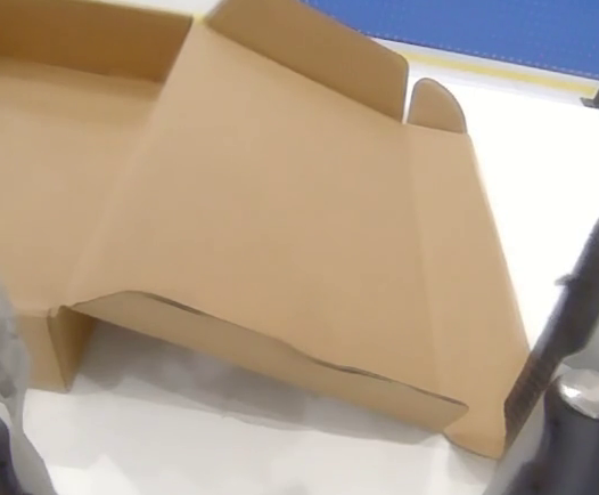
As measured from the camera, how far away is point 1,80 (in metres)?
0.46

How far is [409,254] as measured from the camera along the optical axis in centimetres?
37.7

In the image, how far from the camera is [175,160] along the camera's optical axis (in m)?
0.33

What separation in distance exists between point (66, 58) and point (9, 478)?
0.49 m

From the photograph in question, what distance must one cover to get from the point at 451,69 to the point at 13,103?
2358mm

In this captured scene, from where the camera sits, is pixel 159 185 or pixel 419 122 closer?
pixel 159 185

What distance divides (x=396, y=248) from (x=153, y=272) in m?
0.17

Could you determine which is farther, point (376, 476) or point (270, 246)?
point (270, 246)

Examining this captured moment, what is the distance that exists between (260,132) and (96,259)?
0.565 feet

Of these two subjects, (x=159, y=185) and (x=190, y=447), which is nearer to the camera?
(x=190, y=447)

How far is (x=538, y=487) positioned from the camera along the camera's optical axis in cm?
7.1

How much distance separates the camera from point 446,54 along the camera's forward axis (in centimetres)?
246.0

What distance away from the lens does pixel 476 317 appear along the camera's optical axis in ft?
1.18

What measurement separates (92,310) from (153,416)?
0.247ft

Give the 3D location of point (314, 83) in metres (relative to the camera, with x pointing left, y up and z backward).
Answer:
(-0.010, 0.143, -0.479)

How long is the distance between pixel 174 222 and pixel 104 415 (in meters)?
0.11

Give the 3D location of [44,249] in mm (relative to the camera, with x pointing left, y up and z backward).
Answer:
(164, -1, -344)

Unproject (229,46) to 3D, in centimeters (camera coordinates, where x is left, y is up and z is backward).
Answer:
(6.1, 16.7, -45.3)

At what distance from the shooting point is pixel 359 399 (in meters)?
0.27

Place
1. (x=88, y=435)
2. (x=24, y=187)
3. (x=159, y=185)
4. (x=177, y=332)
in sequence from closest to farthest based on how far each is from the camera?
(x=177, y=332), (x=88, y=435), (x=159, y=185), (x=24, y=187)

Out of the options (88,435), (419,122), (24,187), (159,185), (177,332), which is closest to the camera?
(177,332)

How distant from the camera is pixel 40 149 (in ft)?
1.34

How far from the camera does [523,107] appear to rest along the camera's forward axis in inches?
22.90
